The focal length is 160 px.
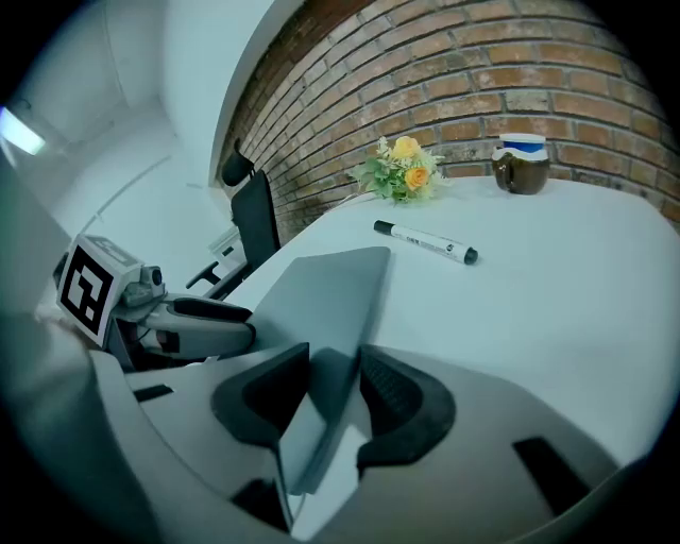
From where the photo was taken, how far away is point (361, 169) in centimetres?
27.5

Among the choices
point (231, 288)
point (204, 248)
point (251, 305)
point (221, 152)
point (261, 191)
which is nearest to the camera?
point (251, 305)

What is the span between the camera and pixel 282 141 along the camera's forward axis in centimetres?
66.4

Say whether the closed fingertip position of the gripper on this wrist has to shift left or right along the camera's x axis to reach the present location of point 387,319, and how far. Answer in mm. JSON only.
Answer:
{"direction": "right", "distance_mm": 47}

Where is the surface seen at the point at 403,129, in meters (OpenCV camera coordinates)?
(0.188, -0.397, 0.358)

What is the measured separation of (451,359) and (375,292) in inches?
3.08

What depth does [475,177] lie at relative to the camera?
25.0 cm

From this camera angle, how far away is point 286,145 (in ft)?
2.179

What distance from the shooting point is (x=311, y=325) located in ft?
0.427

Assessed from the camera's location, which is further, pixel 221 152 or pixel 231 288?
pixel 221 152

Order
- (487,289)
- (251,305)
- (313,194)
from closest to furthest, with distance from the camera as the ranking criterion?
1. (487,289)
2. (251,305)
3. (313,194)

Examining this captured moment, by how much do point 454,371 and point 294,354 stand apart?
0.096 meters

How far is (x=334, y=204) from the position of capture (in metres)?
0.757

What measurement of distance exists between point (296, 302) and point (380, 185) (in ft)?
0.809

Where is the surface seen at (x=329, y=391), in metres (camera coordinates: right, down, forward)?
(-0.006, 0.087, 0.096)

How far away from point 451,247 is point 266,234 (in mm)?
729

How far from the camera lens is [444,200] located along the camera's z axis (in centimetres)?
22.9

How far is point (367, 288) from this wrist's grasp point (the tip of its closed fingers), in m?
0.056

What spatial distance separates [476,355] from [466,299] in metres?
0.044

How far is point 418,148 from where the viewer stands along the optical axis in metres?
0.210

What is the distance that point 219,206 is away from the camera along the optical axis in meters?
1.841

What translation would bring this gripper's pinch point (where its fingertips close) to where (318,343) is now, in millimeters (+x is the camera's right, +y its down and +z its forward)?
(-8, 7, 12)

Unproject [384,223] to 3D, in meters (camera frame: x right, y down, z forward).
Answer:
(0.065, -0.062, 0.218)

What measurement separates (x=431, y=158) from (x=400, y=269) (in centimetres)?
24.1

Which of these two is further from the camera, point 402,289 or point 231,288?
point 231,288

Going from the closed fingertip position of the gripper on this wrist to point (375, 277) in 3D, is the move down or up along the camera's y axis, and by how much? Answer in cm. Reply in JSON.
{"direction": "up", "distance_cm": 4.3}

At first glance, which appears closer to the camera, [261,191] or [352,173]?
[352,173]
